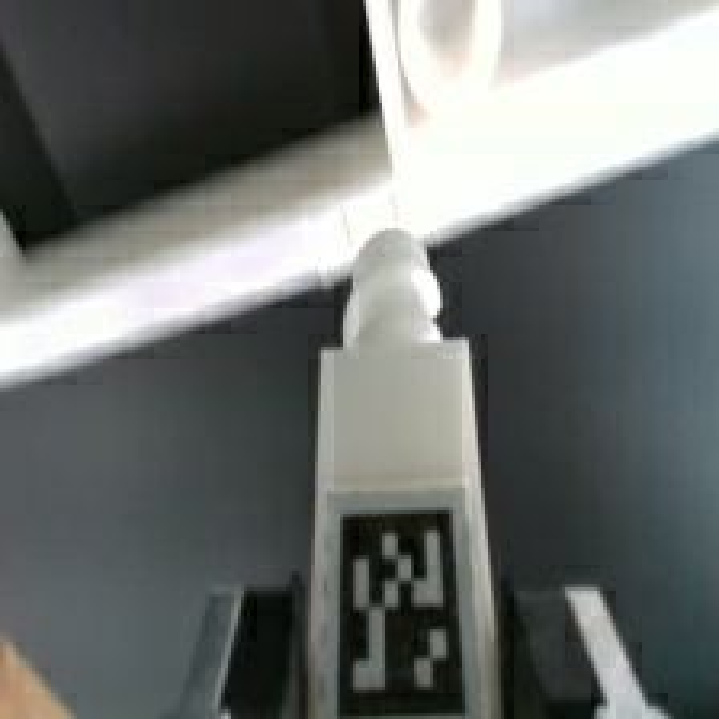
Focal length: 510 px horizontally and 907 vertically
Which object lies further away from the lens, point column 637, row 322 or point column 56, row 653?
Point column 56, row 653
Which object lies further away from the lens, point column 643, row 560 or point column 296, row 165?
Point column 643, row 560
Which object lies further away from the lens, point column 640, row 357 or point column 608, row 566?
Point column 608, row 566
